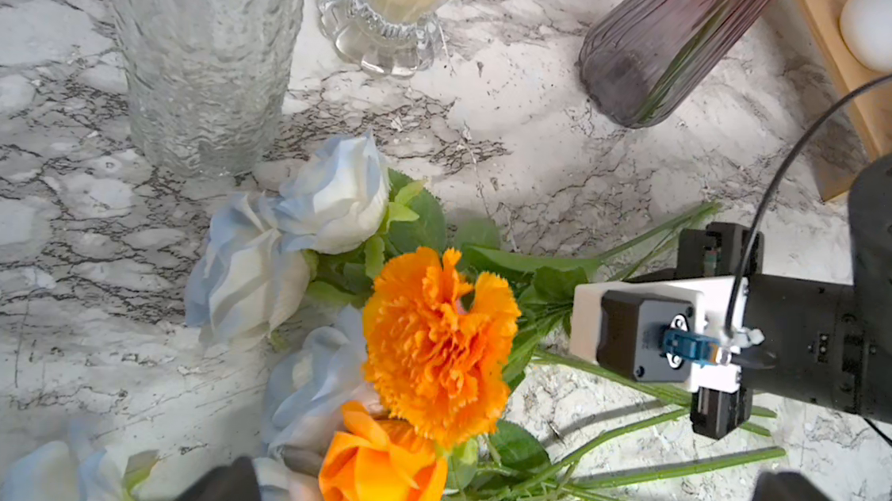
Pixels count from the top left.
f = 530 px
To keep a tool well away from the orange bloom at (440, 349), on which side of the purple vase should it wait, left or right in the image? right
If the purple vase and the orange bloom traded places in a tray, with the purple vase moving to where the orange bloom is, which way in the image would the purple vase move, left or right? left
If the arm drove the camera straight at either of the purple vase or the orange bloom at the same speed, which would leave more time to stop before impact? the purple vase
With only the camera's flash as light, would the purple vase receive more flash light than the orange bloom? no
